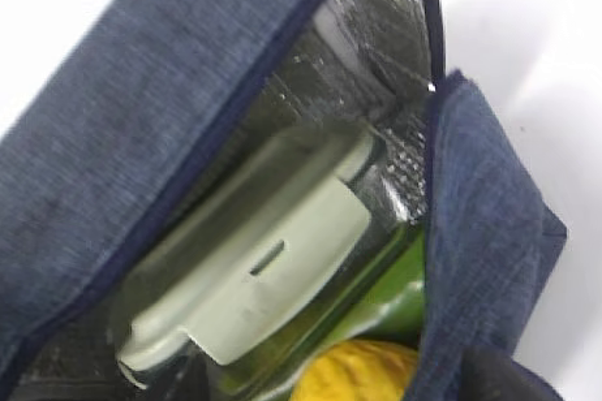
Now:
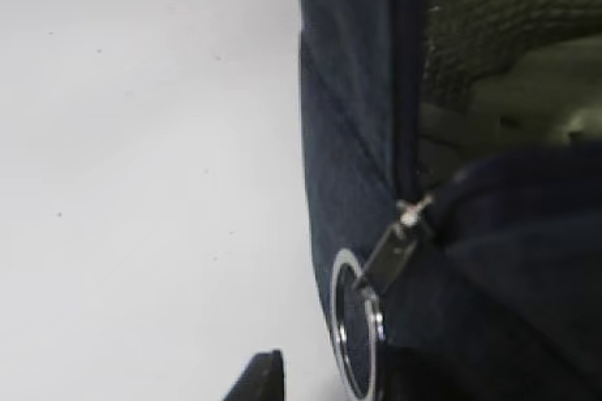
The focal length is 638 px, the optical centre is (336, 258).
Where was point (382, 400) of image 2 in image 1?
on the gripper
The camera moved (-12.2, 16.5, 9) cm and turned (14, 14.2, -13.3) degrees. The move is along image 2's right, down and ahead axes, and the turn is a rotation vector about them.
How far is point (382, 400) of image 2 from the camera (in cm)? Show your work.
Same point in image 1: it moves with the camera, so can't triangulate
Depth ≈ 11.1 cm
